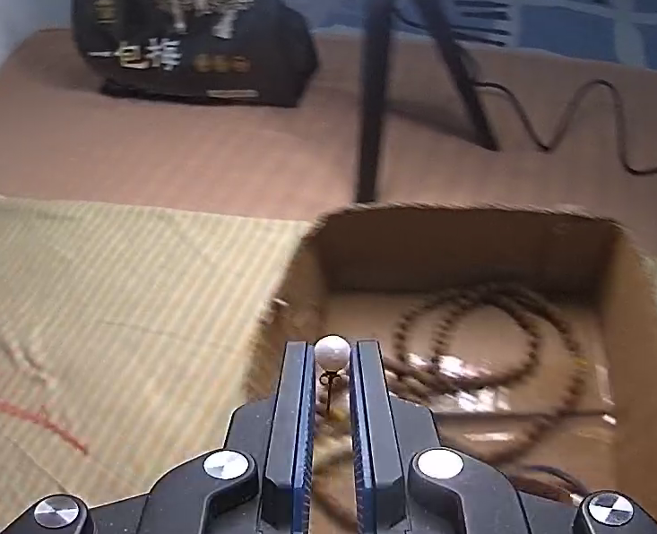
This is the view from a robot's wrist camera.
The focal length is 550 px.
### Seen from the camera, which is farther off, point <450, 344> or point <270, 40>?
point <270, 40>

### Pick the farther one: point <297, 34> or point <607, 366>.
point <297, 34>

### Checking: how far is point <480, 219> from my camera right now in cm?
27.2

### What distance separates point <600, 223> from the camera in cm?
25.6

### What's the z-distance of point <42, 60> from the camera in cm?
60.1

